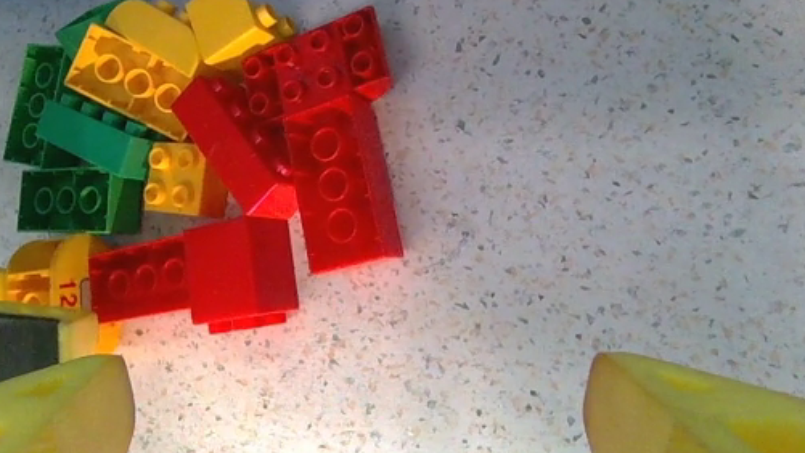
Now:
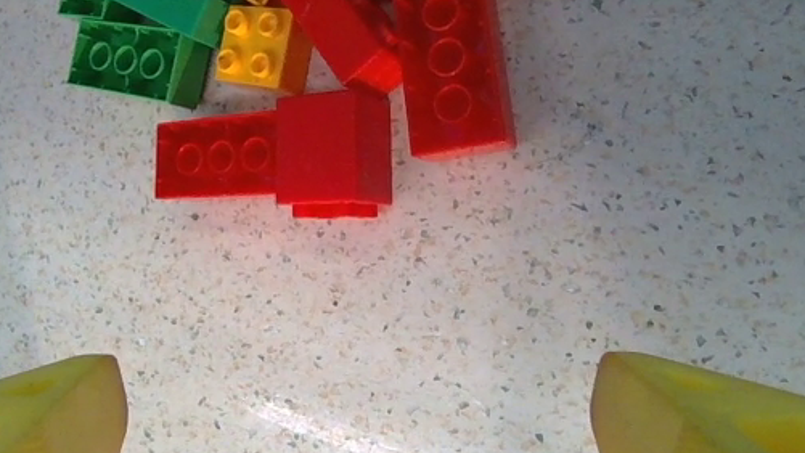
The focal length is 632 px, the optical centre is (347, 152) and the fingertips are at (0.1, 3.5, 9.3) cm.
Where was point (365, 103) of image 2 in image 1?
[261, 230]
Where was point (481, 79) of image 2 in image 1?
[362, 203]
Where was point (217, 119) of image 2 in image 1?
[139, 247]
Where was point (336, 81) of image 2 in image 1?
[241, 210]
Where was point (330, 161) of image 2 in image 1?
[239, 284]
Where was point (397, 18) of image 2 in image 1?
[291, 151]
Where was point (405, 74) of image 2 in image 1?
[300, 201]
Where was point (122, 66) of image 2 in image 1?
[64, 206]
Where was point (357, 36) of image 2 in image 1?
[256, 170]
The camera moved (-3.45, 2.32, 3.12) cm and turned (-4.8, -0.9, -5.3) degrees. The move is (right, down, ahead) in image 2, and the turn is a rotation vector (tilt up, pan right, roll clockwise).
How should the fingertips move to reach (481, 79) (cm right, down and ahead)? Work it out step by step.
Match in image 1: (362, 203)
Lens distortion: small
With the camera's turn undone = (362, 203) rotated by (4.8, 0.9, 5.3) degrees = (370, 152)
Shift in x = 370 − 481 = -111 px
Pixels from centre = 370 − 347 = 23 px
Depth = (focal length × move right − pixels from centre × move ahead) ÷ shift = (632 × (-3.45) − 23 × 3.12) ÷ (-111) = (-2180.4 − 71.76) ÷ (-111) = -2252.16 ÷ (-111) = 20.3 cm
Right of the camera = (x − centre x) × depth ÷ focal length = (481 − 347) × 20.3 ÷ 632 = 4.3 cm
Down from the camera = (y − centre y) × depth ÷ focal length = (79 − 152) × 20.3 ÷ 632 = -2.3 cm
From the fingertips = (right, down, depth) − fingertips = (4.3, -2.3, 20.3) − (0.1, 3.5, 9.3) = (4.2, -5.8, 11.0) cm
Between the fingers? no
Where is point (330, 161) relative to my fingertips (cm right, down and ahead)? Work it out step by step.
Match in image 1: (239, 284)
Lens distortion: small
With the camera's turn undone = (239, 284) rotated by (4.8, 0.9, 5.3) degrees = (241, 220)
Shift in x = 241 − 330 = -89 px
Pixels from centre = 241 − 347 = -106 px
Depth = (focal length × move right − pixels from centre × move ahead) ÷ shift = (632 × (-3.45) − (-106) × 3.12) ÷ (-89) = (-2180.4 − (-330.72)) ÷ (-89) = -1849.68 ÷ (-89) = 20.8 cm
Right of the camera = (x − centre x) × depth ÷ focal length = (330 − 347) × 20.8 ÷ 632 = -0.6 cm
Down from the camera = (y − centre y) × depth ÷ focal length = (161 − 152) × 20.8 ÷ 632 = 0.3 cm
From the fingertips = (right, down, depth) − fingertips = (-0.6, 0.3, 20.8) − (0.1, 3.5, 9.3) = (-0.7, -3.2, 11.5) cm
Between the fingers? no
